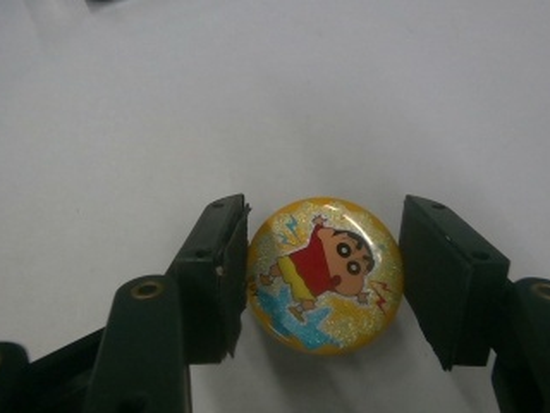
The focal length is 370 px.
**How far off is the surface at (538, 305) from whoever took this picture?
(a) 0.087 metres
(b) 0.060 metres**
b

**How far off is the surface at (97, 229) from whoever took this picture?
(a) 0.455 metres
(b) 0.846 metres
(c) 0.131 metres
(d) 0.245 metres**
c

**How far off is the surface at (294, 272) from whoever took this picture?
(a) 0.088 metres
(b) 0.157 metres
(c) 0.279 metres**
a

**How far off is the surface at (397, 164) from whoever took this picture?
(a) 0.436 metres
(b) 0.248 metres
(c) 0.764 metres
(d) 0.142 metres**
d

